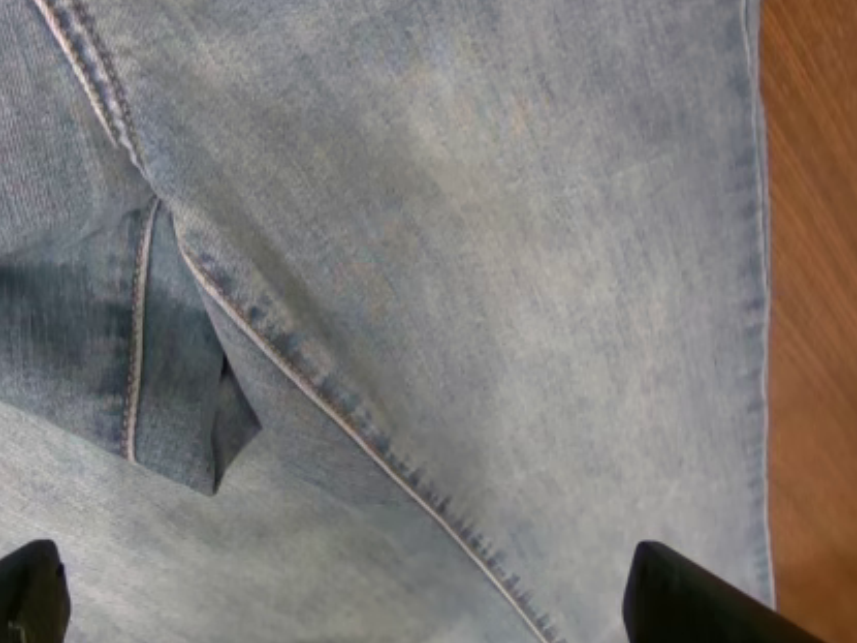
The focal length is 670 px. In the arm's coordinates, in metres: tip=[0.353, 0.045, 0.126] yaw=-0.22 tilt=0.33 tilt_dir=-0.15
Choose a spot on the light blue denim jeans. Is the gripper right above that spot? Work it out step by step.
Light blue denim jeans: at (230, 271)
Spot straight below the gripper: (210, 272)
Error right in the picture ~ 0.006 m
Error up in the picture ~ -0.001 m
Picture right, in the arm's axes = (cos(yaw), sin(yaw)) = (cos(-0.22), sin(-0.22)) = (0.976, -0.218)
Picture up, in the arm's axes = (-sin(yaw), cos(yaw)) = (0.218, 0.976)
Move = error right * picture right + error up * picture up = 0.006 * (0.976, -0.218) + (-0.001) * (0.218, 0.976) = (0.006, -0.002) m
New position = tip + move = (0.353, 0.045) + (0.006, -0.002) = (0.359, 0.043) m
Distance to move = sqrt(0.006**2 + (-0.002)**2) = 0.006 m
Lined up (within 0.02 m)? 0.006 < 0.02, so yes
